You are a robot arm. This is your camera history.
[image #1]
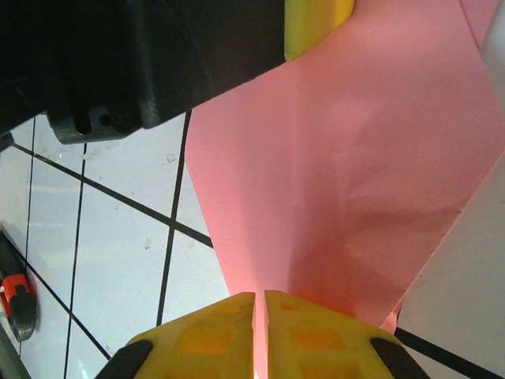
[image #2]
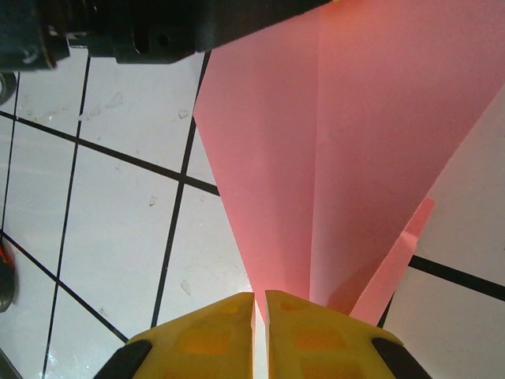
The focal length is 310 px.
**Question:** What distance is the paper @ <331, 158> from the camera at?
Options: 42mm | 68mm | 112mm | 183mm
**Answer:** 112mm

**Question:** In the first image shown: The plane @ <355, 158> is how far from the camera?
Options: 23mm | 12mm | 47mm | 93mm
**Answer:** 93mm

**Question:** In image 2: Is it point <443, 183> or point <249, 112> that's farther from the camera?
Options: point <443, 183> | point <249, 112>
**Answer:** point <249, 112>

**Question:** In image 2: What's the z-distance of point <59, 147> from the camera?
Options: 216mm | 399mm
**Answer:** 216mm

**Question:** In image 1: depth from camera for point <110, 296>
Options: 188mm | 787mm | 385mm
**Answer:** 188mm

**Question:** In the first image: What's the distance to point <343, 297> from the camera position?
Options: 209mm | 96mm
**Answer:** 96mm

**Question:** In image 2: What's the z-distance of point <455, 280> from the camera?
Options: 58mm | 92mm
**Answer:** 92mm

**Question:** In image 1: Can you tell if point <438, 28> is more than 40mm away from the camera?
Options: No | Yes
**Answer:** Yes

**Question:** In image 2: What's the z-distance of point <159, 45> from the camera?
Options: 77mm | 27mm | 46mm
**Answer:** 77mm

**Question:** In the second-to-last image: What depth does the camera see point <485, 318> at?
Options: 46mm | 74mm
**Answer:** 74mm

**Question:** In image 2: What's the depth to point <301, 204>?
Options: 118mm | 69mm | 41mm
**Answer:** 118mm

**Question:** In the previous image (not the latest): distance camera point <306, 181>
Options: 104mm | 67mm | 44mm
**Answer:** 104mm

